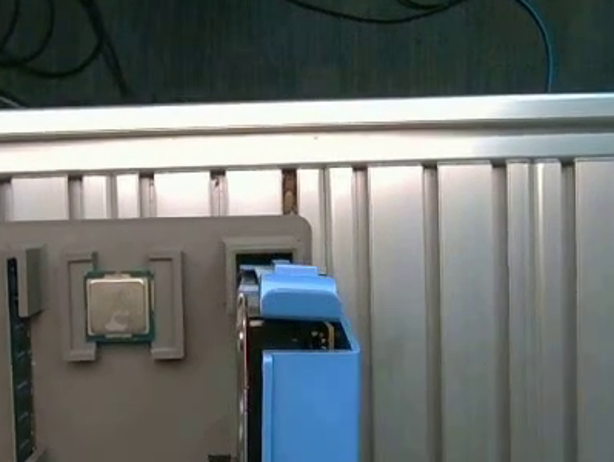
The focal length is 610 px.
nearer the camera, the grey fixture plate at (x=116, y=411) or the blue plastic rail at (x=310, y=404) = the blue plastic rail
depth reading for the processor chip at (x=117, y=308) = 31 cm
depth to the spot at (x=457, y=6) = 123 cm
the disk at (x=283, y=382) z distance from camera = 12 cm
